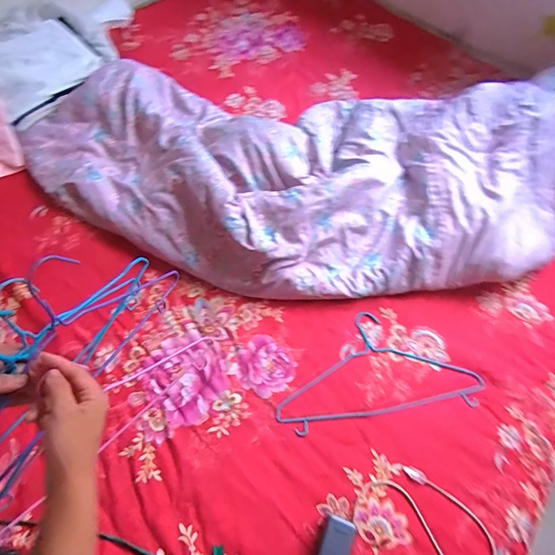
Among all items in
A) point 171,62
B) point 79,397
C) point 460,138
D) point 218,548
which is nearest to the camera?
point 79,397

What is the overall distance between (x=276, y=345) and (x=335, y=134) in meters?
0.545

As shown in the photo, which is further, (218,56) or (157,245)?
(218,56)

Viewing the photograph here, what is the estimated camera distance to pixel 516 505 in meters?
0.731

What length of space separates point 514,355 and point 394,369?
270 mm

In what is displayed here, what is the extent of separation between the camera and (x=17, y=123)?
1034 millimetres

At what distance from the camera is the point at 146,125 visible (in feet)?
3.412

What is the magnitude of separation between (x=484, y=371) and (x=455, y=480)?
23.1cm

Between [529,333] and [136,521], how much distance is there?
88.6 centimetres

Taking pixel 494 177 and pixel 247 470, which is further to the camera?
pixel 494 177

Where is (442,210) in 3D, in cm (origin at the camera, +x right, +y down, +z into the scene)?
(38.7, -15.7, 93.1)

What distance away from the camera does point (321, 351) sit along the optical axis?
34.28 inches

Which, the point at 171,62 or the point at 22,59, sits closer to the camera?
the point at 22,59

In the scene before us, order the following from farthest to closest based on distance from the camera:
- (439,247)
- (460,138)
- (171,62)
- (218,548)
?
(171,62) → (460,138) → (439,247) → (218,548)

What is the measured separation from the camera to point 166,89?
3.675ft

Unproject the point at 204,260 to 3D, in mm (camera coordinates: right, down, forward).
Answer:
(-166, -39, 911)

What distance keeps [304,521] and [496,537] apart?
33.4 cm

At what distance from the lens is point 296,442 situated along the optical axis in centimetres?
78.9

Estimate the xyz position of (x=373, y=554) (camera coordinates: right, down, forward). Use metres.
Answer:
(0.164, 0.475, 0.695)

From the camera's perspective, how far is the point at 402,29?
1.424 m

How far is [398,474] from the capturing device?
0.759m

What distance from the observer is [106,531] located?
679 millimetres

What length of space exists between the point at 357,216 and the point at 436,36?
0.951 m
